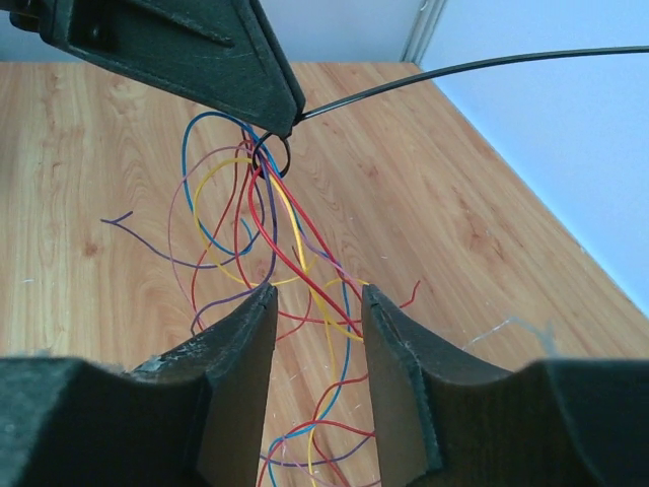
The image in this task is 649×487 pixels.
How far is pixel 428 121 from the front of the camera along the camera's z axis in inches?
25.92

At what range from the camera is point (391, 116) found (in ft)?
2.112

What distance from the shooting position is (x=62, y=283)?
352 mm

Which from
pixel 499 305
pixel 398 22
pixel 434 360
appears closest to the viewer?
pixel 434 360

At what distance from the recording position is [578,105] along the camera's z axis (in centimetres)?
53.5

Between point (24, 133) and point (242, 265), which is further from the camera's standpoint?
point (24, 133)

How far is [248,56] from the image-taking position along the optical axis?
143 millimetres

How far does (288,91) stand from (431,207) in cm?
40.7

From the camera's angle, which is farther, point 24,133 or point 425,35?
point 425,35

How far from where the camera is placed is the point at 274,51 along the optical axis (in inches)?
5.80

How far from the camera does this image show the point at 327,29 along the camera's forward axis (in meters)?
0.707

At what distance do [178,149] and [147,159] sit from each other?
0.133 feet

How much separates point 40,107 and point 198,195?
0.243 metres

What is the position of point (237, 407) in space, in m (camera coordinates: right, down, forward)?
(-0.018, 0.035, 0.082)

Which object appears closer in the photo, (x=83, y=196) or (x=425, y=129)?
(x=83, y=196)

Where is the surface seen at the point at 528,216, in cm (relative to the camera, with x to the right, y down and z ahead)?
(29.3, -3.4, 55.5)

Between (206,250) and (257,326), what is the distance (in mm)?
321

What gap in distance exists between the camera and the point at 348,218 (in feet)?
1.567

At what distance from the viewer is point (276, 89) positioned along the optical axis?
0.148 metres

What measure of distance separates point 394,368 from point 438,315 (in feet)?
1.172

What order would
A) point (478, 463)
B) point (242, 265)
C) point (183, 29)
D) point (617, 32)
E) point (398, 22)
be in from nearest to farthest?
point (478, 463) → point (183, 29) → point (242, 265) → point (617, 32) → point (398, 22)

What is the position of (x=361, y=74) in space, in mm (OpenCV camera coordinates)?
(72, -301, 712)

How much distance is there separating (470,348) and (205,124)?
430 millimetres
